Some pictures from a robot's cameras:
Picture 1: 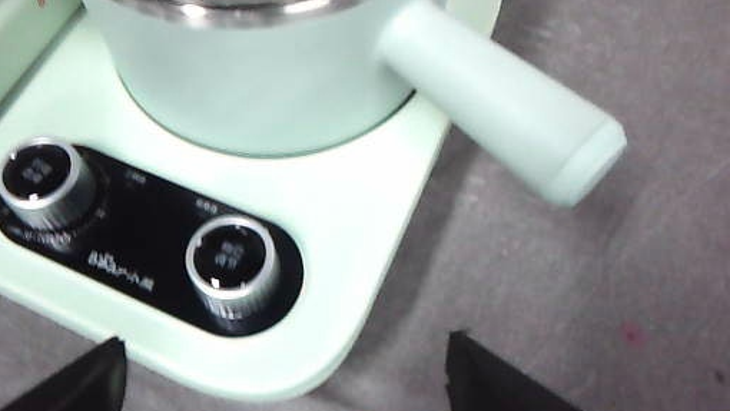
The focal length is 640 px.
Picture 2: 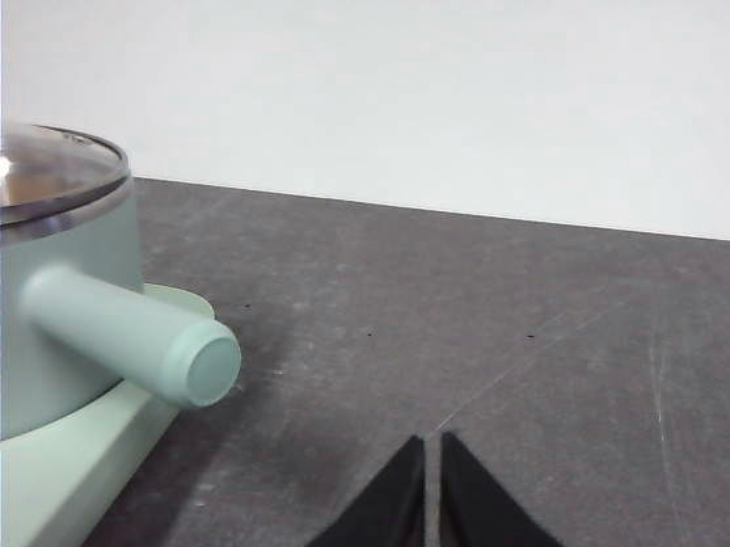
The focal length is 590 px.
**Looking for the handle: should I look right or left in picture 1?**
Right

